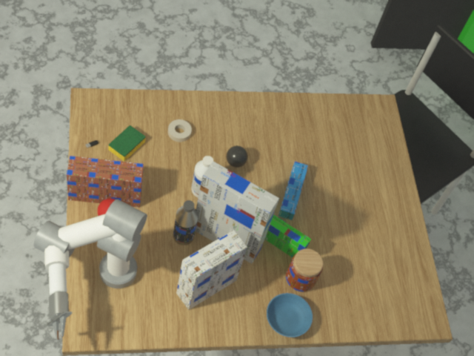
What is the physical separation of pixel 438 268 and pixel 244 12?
1.63 meters

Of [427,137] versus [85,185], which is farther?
[427,137]

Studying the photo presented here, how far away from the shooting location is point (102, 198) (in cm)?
225.4

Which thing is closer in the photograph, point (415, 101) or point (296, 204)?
point (296, 204)

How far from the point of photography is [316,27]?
4.08 metres

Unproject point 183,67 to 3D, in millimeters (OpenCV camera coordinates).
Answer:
(-259, -535, 3821)

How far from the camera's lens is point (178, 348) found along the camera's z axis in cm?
208.5

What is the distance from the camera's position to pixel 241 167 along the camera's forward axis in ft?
7.92

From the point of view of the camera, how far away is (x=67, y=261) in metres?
1.99

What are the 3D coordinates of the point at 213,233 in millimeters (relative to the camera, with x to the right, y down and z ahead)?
(-66, 155, 2228)

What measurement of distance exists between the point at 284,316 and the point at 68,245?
619mm

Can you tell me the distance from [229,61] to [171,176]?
5.343 feet

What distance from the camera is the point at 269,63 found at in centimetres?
391.1

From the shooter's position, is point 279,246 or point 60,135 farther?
point 60,135

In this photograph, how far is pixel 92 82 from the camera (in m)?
3.69

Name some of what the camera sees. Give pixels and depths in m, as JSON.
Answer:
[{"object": "bottle", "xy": [185, 223], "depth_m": 2.142}, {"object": "sponge", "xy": [127, 143], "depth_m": 2.367}]

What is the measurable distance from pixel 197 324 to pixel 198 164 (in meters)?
0.45

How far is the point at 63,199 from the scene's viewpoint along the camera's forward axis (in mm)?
3343
